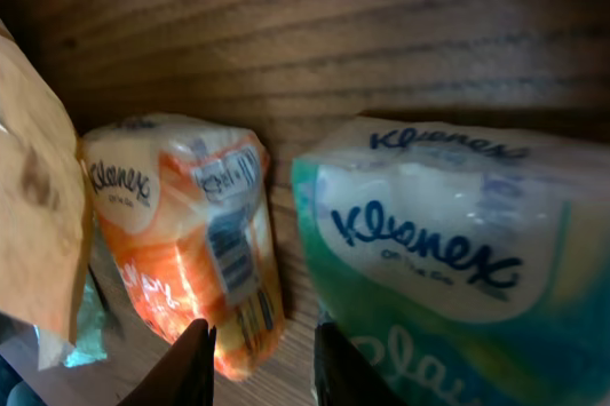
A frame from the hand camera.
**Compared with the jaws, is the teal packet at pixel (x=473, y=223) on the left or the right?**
right

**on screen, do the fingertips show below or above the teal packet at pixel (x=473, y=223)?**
below

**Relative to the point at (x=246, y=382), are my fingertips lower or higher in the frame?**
higher

